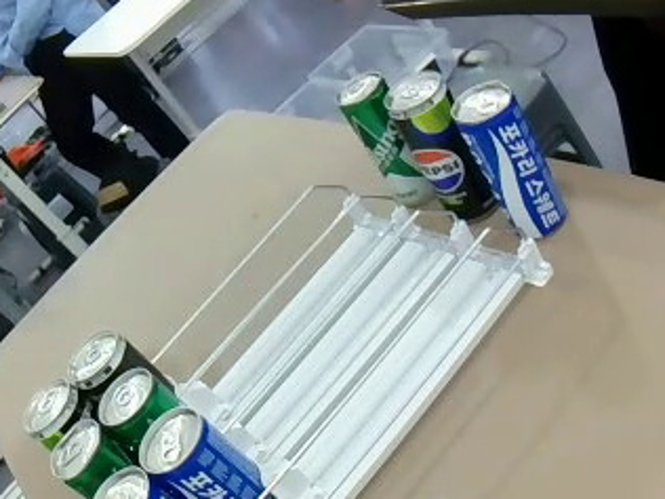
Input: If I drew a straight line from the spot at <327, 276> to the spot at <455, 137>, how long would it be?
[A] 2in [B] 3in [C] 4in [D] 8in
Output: D
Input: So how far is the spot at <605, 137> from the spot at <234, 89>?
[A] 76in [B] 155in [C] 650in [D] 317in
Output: A
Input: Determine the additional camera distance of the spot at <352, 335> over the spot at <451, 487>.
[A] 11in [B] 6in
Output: B
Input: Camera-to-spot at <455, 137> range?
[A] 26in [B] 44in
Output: A
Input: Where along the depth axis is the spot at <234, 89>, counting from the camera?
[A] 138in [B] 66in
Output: A
